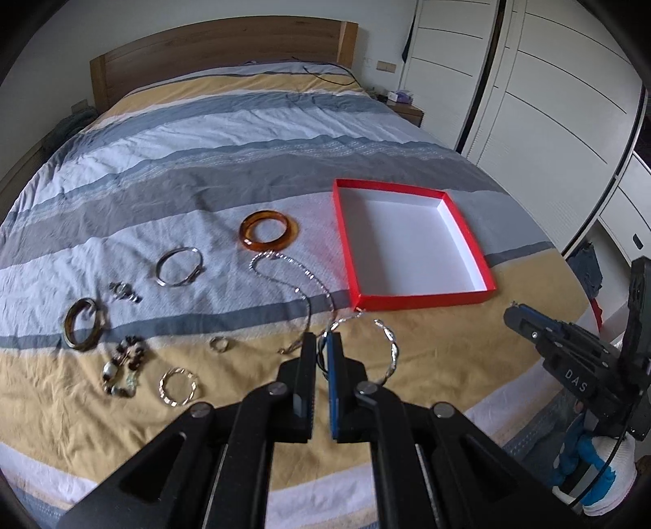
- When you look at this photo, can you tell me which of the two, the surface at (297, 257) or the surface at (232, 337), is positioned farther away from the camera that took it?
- The surface at (297, 257)
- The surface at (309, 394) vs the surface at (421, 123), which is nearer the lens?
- The surface at (309, 394)
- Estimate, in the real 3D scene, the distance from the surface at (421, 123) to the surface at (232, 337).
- 1.935 m
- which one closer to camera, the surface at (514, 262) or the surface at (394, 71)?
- The surface at (514, 262)
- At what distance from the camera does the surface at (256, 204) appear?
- 0.370 m
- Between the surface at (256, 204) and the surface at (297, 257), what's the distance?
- 0.124 m
